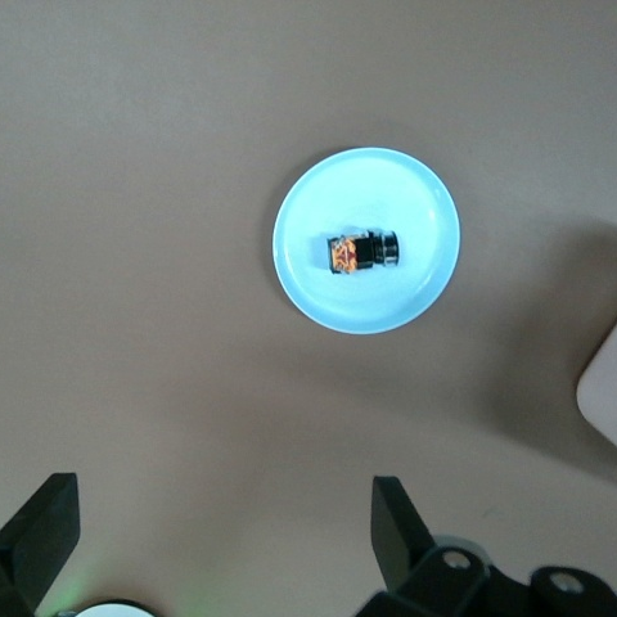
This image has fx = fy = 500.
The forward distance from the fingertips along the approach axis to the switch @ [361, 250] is 0.331 metres.
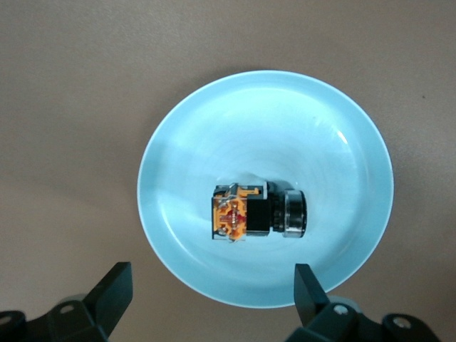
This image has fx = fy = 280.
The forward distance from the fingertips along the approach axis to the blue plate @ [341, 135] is 0.044 metres.
